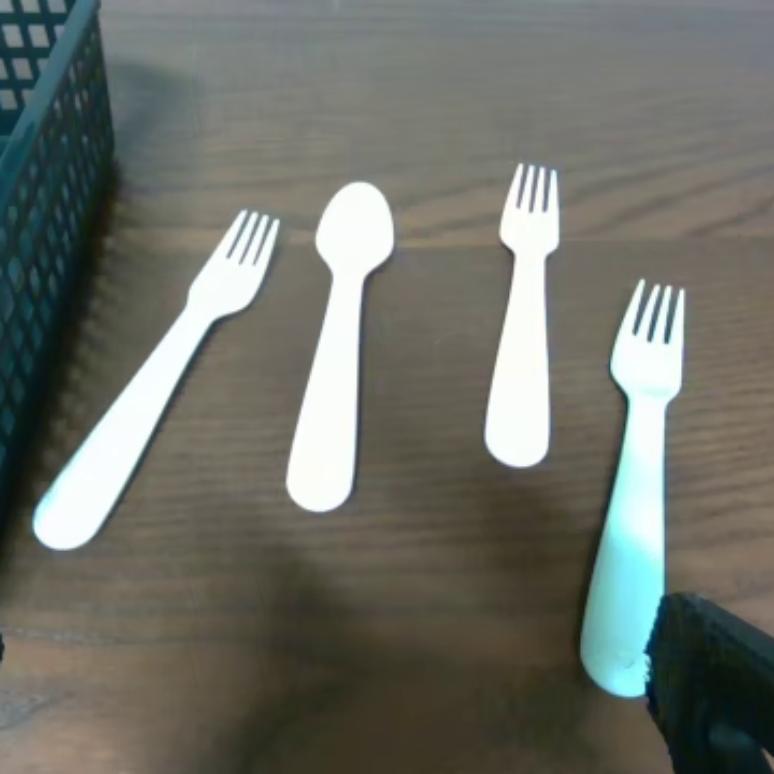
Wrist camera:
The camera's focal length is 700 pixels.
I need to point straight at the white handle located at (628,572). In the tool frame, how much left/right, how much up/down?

The alignment correction needed for the white handle located at (628,572) in the tool frame is 9.7 centimetres to the right and 7.3 centimetres down.

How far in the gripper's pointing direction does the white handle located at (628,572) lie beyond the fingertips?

About 10.3 centimetres.

